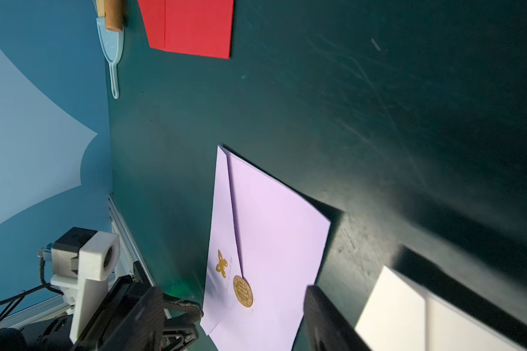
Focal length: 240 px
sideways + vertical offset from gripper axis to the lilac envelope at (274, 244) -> 3.2cm right; 3.3cm down
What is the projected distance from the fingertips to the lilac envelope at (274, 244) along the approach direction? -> 6.6cm
